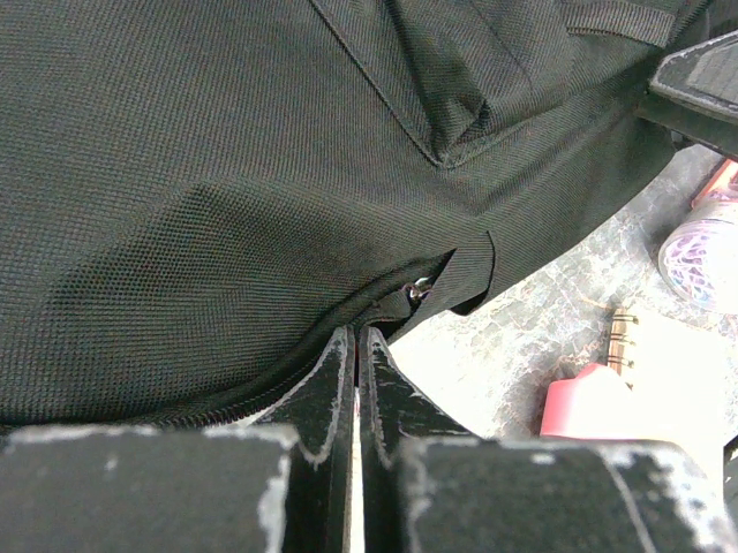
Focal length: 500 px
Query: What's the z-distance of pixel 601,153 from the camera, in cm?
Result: The camera is 23 centimetres from pixel 601,153.
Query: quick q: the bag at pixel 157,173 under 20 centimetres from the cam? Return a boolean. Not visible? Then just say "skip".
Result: True.
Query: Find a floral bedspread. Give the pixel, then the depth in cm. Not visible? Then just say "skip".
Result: skip
